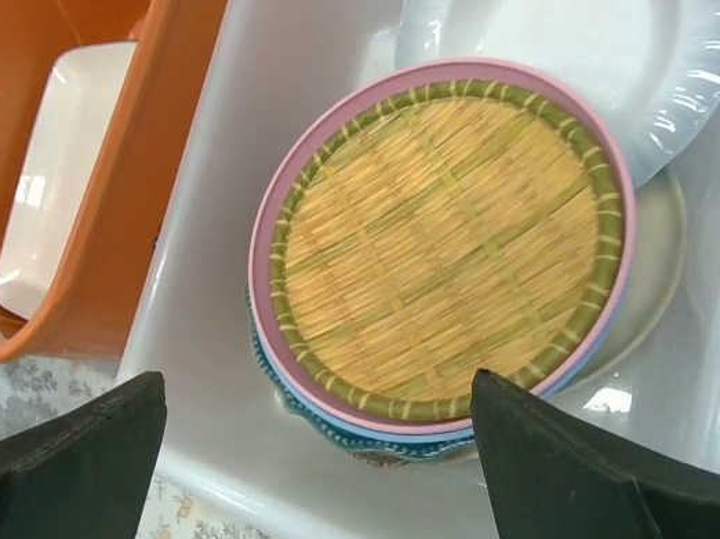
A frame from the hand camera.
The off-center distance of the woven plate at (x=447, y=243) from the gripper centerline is 62 mm right.
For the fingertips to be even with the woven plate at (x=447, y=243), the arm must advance 117 mm.
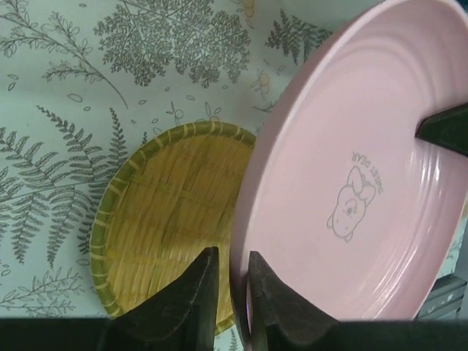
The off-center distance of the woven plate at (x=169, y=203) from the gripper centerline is 47 mm left.
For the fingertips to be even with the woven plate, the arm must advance 95 mm.
